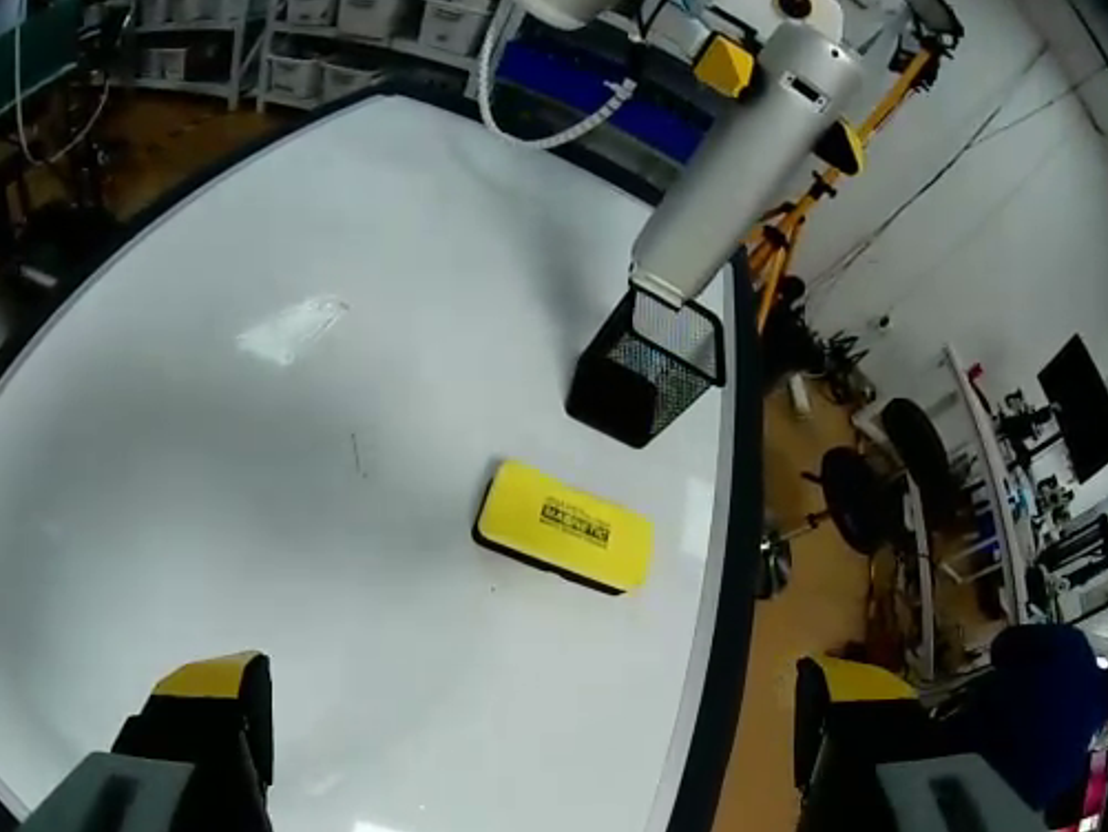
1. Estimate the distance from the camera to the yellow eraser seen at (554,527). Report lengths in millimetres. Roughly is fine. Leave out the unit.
272
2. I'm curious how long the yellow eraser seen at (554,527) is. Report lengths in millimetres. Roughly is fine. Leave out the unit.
111
